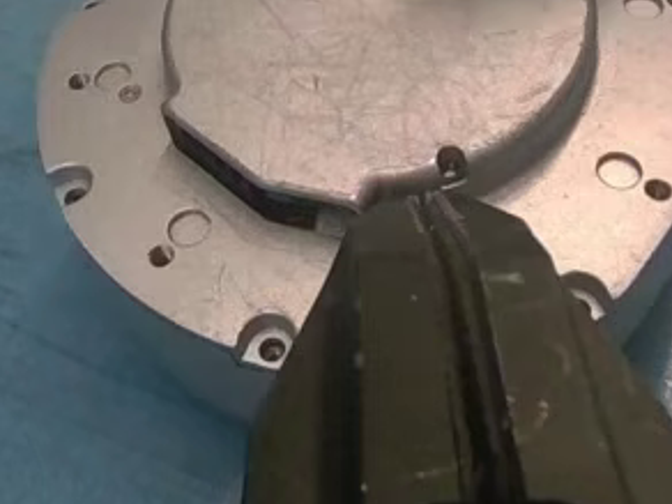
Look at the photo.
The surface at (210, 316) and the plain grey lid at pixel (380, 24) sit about 4.7 cm from each other.
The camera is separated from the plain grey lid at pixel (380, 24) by 12.4 cm.
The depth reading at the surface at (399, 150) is 11.2 cm.
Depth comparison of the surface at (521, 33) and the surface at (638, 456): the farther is the surface at (521, 33).
